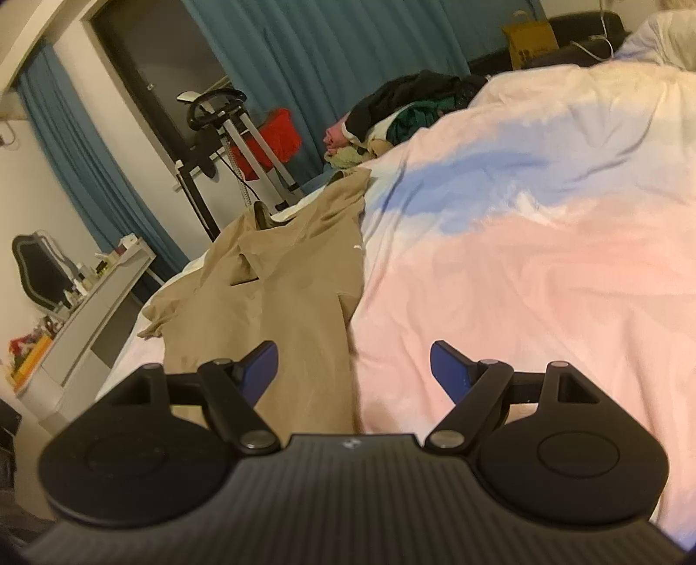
The pink-and-blue duvet at (544, 269) vs the spot at (157, 445): is the first one nearer the camera?
1: No
2: Yes
1
Report the point-to-point distance between the spot at (180, 256) and the pink-and-blue duvet at (544, 269).
1: 3.56 meters
2: 2.05 meters
3: 6.18 meters
2
How much distance lies between the spot at (157, 445) and the spot at (131, 182), point to point?
1: 1.34 meters
2: 2.12 meters
2
Estimate the distance from the camera to the spot at (266, 17).
1: 2.57 meters
2: 1.18 meters
2
Give me the range from the camera to the spot at (131, 182).
1: 0.47 meters
2: 0.87 meters
3: 1.59 meters
4: 0.26 meters
3
Less than 0.76 meters from the camera: is that where the spot at (180, 256) is?
1: No
2: Yes
1
